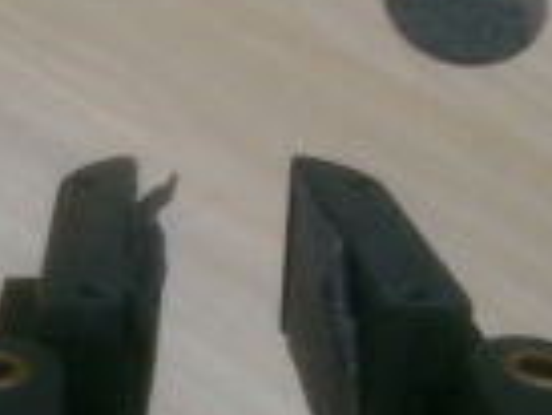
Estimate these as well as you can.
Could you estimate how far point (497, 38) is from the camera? 29.0cm.
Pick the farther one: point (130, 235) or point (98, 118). Point (98, 118).
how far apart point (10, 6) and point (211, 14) 6.7cm.
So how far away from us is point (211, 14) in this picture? 28.1cm.
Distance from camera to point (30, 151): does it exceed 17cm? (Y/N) Y.
